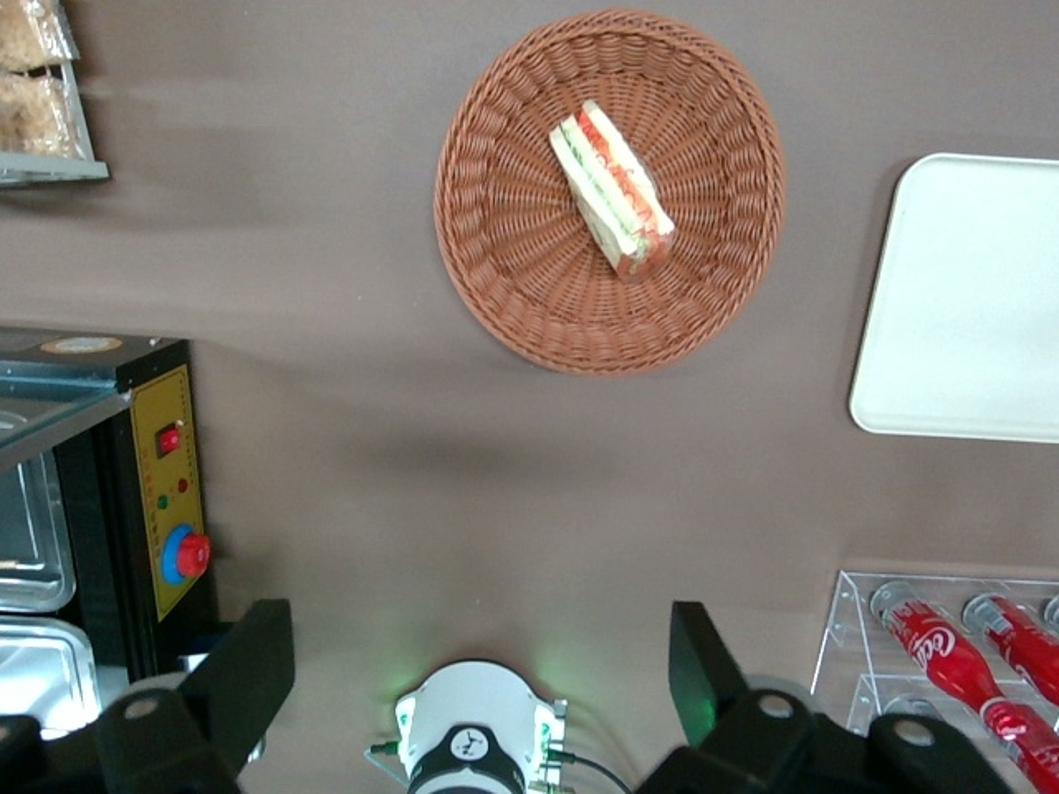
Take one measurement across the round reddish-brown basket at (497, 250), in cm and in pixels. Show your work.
Real span: about 29.1 cm
Edge pixels: (436, 191), (785, 191)
Apparent span = 785 - 436 = 349 px
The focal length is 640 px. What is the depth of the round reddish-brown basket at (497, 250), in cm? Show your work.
Depth = focal length * real span / apparent span = 640 * 29.1 / 349 = 53.4 cm
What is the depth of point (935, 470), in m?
0.673
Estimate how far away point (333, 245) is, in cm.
60.4
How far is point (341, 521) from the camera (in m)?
0.695
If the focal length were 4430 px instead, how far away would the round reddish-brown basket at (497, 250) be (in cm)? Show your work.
Depth = focal length * real span / apparent span = 4430 * 29.1 / 349 = 369.4 cm
